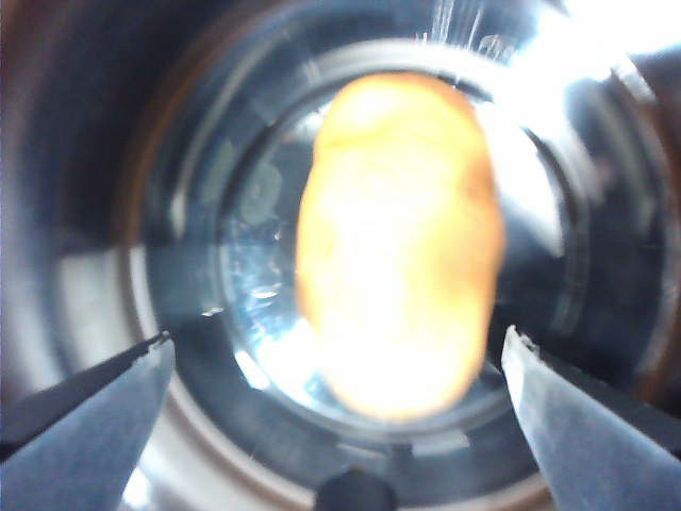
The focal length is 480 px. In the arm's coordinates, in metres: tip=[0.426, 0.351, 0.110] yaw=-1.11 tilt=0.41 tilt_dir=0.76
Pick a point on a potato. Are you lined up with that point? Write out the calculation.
Potato: pixel (400, 244)
Spot straight below the gripper: (348, 346)
Gap right in the image ≈ 0.015 m
Gap up in the image ≈ 0.027 m
Image right, in the arm's axes = (cos(yaw), sin(yaw)) = (cos(-1.11), sin(-1.11)) = (0.445, -0.896)
Image up, in the arm's axes = (-sin(yaw), cos(yaw)) = (0.896, 0.445)
Move = gap right · image right + gap up · image up = 0.015 · (0.445, -0.896) + 0.027 · (0.896, 0.445) = (0.031, -0.001) m
Target = tip + move = (0.426, 0.351) + (0.031, -0.001) = (0.457, 0.350) m
Distance to move = √(0.031² + (-0.001)²) = 0.031 m
Lined up (within 0.02 m)? 0.031 ≥ 0.02, so no
